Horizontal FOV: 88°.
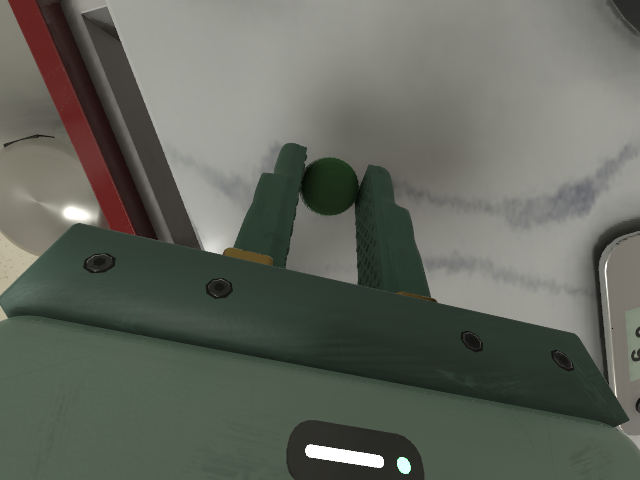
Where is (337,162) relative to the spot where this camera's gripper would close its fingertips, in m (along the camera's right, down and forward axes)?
(0.002, -0.004, -0.006)

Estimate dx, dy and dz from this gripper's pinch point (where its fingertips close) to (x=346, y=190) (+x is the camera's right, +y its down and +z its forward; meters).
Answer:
(0.006, 0.008, -0.004)

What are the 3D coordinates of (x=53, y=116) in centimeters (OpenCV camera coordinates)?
(-58.2, -27.0, 72.1)

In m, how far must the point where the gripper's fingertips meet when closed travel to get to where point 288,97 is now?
0.09

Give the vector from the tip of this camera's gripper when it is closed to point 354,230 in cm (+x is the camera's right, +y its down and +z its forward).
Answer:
(1.8, 2.3, 7.7)

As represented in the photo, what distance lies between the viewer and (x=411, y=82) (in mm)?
209

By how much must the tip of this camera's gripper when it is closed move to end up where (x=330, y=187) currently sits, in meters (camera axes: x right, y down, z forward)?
(-0.001, 0.007, -0.005)

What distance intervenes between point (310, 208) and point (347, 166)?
0.080 ft

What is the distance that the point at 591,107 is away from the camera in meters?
0.22

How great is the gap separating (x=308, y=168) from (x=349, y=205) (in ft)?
0.08

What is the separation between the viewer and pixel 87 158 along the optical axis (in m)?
0.24

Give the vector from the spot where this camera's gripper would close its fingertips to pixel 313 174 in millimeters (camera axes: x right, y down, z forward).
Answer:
(-8, 1, -6)

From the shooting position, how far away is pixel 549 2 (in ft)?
0.67

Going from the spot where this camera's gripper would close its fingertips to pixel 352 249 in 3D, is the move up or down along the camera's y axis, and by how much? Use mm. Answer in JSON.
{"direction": "down", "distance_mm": 36}

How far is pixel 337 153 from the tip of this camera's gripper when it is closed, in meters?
0.07

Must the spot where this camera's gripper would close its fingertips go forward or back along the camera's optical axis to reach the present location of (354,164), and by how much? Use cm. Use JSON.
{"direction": "forward", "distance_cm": 6.8}

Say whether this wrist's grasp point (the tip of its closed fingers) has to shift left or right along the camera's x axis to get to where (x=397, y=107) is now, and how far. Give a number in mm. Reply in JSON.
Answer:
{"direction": "right", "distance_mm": 44}

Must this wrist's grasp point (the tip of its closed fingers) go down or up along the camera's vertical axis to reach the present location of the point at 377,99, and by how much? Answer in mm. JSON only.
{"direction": "up", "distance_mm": 60}

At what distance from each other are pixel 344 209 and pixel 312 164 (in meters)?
0.02

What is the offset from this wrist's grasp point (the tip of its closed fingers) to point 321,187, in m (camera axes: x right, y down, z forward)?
(-0.005, 0.007, -0.005)
